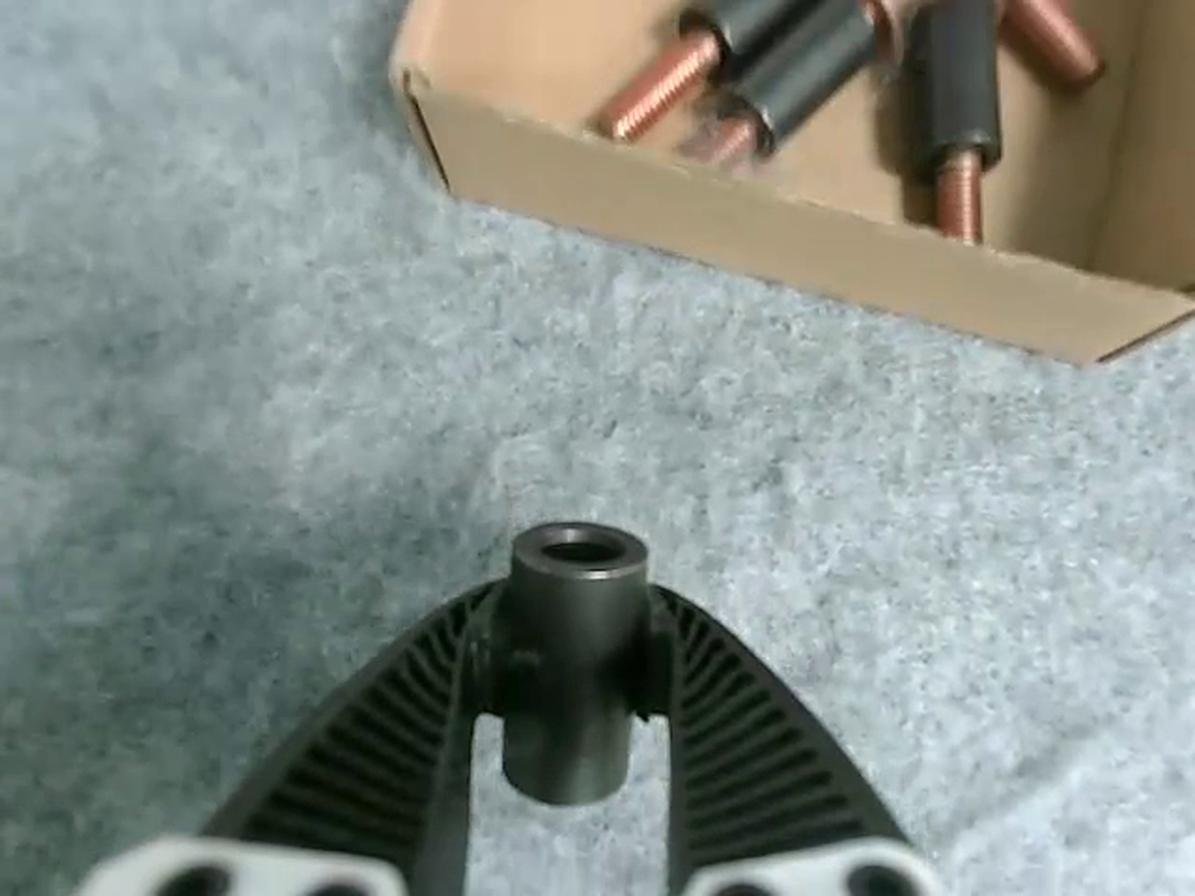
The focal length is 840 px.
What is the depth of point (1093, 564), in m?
0.168
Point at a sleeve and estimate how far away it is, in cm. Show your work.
Position in the image: (570, 719)
Opposite edges: (575, 523), (575, 803)
Apparent span = 803 - 523 = 280 px
Physical span ≈ 3.8 cm
Depth = focal length × physical span / apparent span = 840 × 3.8 / 280 = 11.4 cm
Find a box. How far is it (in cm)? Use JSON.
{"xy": [749, 215], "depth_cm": 15.7}
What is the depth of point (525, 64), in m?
0.192
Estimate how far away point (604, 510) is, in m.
0.170
